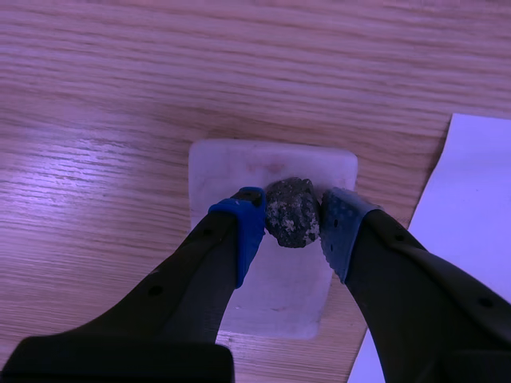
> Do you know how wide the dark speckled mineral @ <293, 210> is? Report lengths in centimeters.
2.2
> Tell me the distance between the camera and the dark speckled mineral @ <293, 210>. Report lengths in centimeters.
12.7
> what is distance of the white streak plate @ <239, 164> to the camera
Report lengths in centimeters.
12.1
